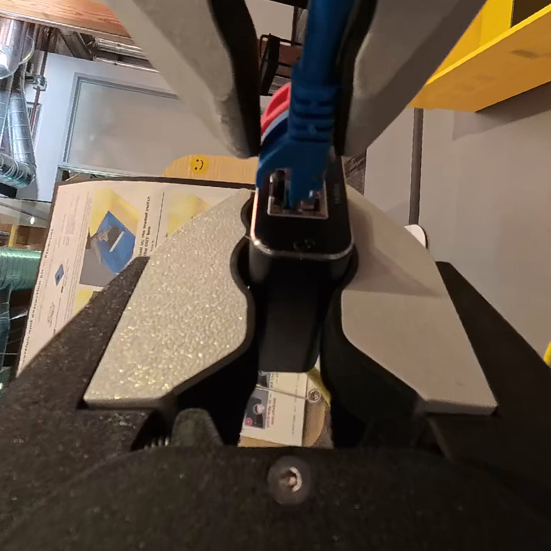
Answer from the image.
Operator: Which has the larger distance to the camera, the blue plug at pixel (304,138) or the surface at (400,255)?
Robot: The surface at (400,255) sits farther back.
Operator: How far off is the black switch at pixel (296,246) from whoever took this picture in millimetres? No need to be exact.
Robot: Depth: 78 mm.
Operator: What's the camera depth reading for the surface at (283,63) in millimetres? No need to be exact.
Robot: Around 2505 mm.
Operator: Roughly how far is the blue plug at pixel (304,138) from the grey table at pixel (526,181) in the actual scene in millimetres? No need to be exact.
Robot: Estimated: 347 mm.
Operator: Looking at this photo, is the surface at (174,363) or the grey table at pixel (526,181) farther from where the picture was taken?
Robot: The grey table at pixel (526,181) is further.
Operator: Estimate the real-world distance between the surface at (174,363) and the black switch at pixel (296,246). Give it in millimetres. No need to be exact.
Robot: 32 mm
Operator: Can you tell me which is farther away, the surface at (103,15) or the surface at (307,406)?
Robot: The surface at (103,15).
